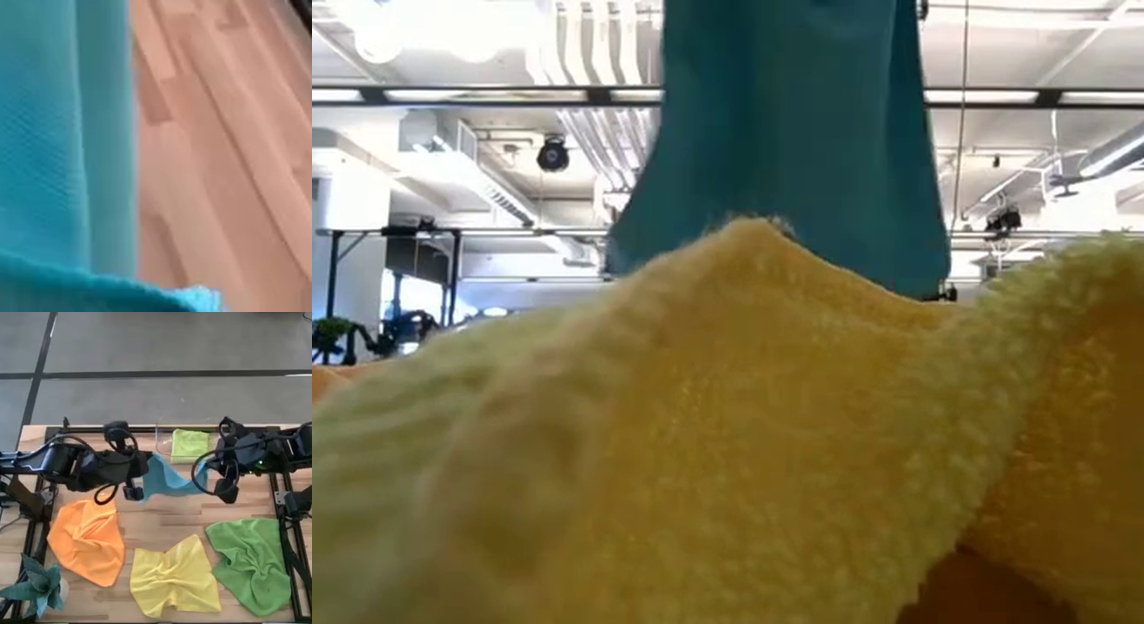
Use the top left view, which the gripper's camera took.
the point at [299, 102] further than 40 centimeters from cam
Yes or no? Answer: yes
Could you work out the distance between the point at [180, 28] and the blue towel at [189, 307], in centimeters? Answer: 62 centimeters
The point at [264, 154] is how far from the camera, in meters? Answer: 0.61 meters
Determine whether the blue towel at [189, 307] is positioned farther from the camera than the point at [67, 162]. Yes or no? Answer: no
